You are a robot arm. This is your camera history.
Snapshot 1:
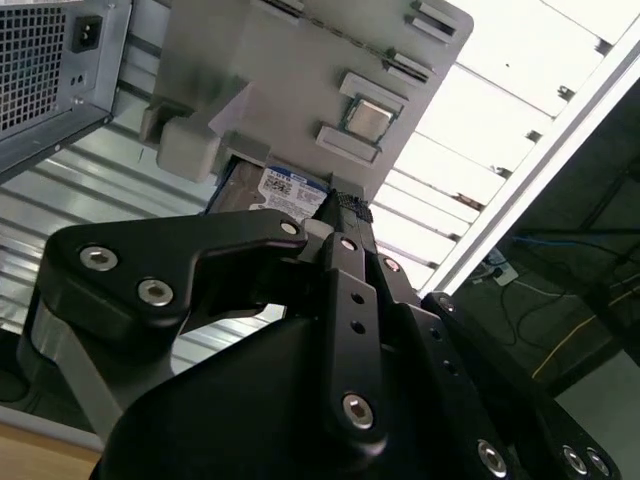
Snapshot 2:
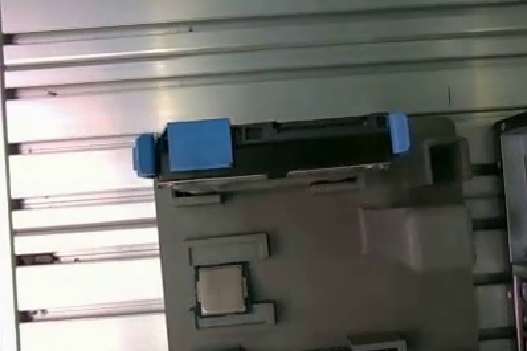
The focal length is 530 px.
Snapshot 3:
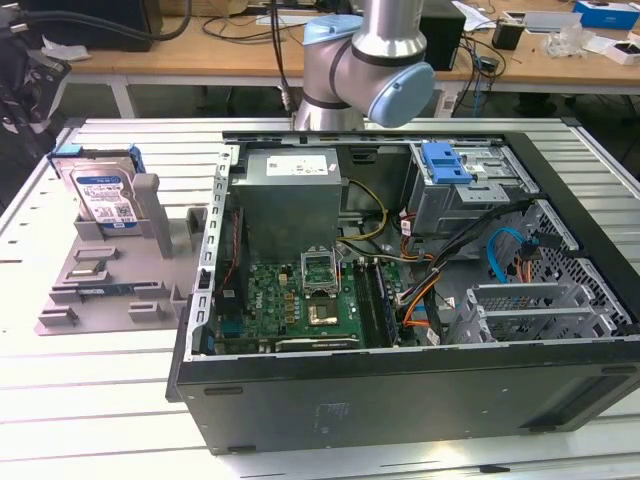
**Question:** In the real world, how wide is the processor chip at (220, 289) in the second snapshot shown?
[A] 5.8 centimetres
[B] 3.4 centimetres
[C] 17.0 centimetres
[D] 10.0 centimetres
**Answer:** [B]

